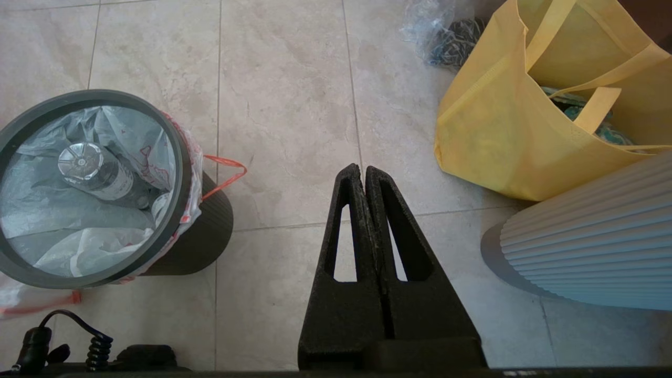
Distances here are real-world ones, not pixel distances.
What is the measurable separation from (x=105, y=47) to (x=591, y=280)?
41.38 inches

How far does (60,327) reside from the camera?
0.62 m

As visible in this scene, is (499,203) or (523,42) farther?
(499,203)

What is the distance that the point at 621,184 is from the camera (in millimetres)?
333

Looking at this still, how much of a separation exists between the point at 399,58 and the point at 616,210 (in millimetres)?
569

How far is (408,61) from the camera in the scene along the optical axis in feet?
2.53

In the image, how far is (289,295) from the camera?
2.112ft

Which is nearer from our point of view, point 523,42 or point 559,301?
point 523,42

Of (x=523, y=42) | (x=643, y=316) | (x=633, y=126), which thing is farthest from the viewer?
(x=643, y=316)

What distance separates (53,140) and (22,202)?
0.09 metres

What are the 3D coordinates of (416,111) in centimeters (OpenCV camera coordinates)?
(17.8, -17.4, 73.7)

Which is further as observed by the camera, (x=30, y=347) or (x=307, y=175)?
(x=307, y=175)

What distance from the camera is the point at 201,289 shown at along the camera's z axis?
0.65 metres

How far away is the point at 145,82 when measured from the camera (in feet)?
2.55

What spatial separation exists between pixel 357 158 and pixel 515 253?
1.131 feet

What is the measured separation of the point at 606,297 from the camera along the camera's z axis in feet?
1.36

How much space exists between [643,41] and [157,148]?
2.006 ft

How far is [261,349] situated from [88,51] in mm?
795

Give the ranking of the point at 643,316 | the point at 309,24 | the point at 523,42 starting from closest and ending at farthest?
the point at 523,42 < the point at 643,316 < the point at 309,24

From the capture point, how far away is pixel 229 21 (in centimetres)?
82.8

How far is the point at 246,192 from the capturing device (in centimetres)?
70.3

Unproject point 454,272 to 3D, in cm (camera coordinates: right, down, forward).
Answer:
(23.1, 15.6, 64.8)

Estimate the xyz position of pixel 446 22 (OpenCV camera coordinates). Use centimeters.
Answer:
(23.6, -35.4, 70.5)
